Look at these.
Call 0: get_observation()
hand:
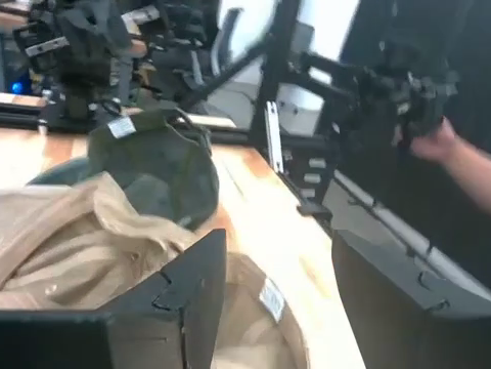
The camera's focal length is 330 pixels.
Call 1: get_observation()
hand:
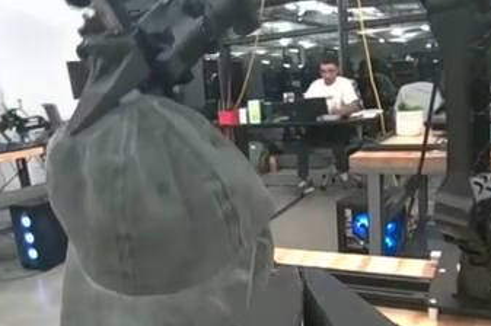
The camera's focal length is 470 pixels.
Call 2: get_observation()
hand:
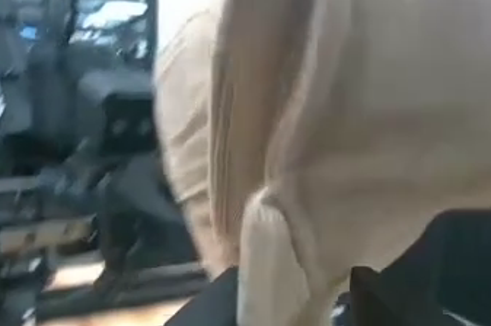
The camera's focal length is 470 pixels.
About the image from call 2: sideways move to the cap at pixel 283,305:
left: 0.2 inches
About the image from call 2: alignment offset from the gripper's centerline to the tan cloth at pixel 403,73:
right: 0.7 inches and up: 1.9 inches
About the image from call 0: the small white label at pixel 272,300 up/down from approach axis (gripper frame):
down: 5.2 inches
